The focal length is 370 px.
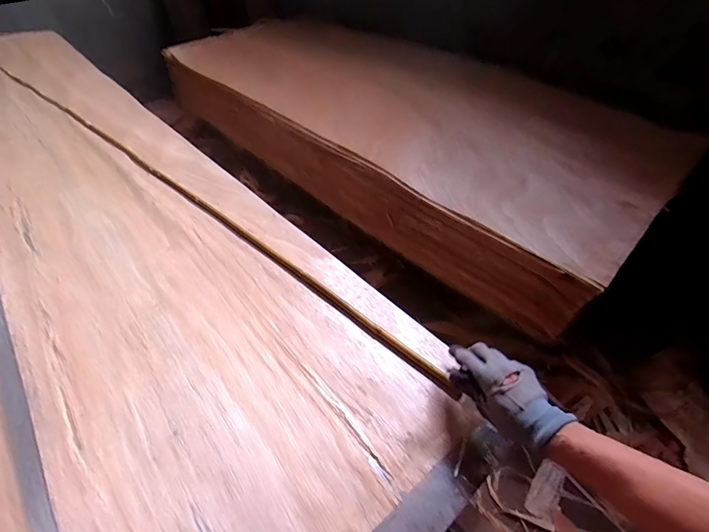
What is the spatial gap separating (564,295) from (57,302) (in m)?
1.24

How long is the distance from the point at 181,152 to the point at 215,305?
607 mm

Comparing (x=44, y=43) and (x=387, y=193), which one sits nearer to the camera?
(x=387, y=193)

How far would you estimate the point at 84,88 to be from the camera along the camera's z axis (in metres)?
1.37

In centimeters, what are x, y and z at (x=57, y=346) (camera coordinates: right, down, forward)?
(-48.5, 13.1, 61.0)

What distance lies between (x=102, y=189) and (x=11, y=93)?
0.80 meters

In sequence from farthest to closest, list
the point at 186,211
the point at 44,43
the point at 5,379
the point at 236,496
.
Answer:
the point at 44,43
the point at 186,211
the point at 5,379
the point at 236,496

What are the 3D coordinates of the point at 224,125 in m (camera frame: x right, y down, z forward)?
(-0.757, -0.824, 2.185)

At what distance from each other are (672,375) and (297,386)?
1763 mm

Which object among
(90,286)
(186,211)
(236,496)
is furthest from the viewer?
(186,211)

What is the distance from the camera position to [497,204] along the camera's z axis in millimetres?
1275

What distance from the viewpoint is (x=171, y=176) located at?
96.1cm

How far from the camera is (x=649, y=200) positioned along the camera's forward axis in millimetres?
1379

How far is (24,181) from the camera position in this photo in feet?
3.05

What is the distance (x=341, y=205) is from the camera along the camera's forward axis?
170.3 centimetres

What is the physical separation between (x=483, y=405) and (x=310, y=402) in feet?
0.81

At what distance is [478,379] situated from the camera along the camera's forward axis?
496 millimetres

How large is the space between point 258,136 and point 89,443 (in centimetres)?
173.4

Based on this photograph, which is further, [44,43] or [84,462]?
[44,43]

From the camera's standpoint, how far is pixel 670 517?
0.35 m

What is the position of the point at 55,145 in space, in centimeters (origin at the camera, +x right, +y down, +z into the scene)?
(-83.5, -33.6, 104.8)

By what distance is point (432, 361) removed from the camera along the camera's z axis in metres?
0.61

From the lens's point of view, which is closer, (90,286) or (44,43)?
(90,286)
